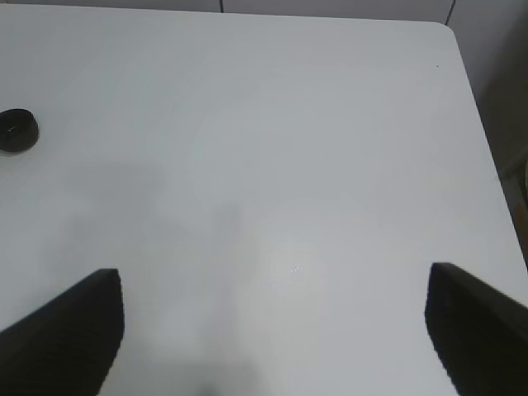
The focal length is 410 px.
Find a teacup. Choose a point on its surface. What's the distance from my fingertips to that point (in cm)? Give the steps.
Where the fingertips would meet: pixel (264, 291), depth ~ 12.0 cm
Teacup: pixel (16, 131), depth ~ 49.9 cm
Ahead = object depth - fingertip depth = 49.9 - 12.0 = 37.9 cm
Right of the fingertips ~ -29.6 cm
Down from the fingertips ~ -9.4 cm
Straight-line distance = sqrt(ahead**2 + right**2 + down**2) = sqrt(37.9**2 + (-29.6)**2 + (-9.4)**2) = 49.0 cm
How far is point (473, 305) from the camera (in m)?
0.095
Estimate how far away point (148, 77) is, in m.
0.602
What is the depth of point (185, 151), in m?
0.520
